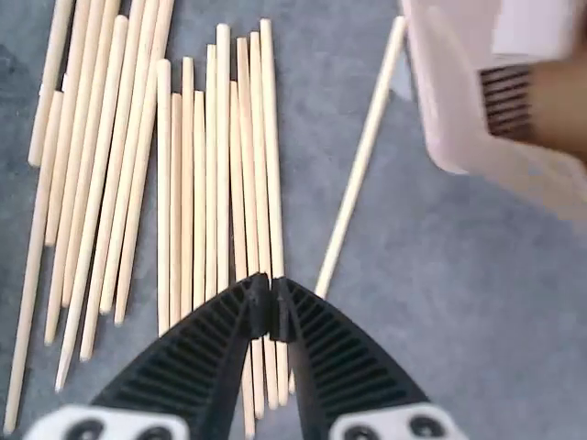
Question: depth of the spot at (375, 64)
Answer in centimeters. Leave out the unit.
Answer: 19.5

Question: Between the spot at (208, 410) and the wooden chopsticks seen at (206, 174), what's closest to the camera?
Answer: spot at (208, 410)

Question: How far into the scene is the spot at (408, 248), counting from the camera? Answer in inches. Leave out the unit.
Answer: 8.6

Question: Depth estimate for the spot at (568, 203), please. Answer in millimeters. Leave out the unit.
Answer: 110

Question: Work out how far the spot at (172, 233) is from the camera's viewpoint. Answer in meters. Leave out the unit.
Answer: 0.207

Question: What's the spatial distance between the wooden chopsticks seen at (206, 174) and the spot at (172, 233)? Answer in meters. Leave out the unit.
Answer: 0.034

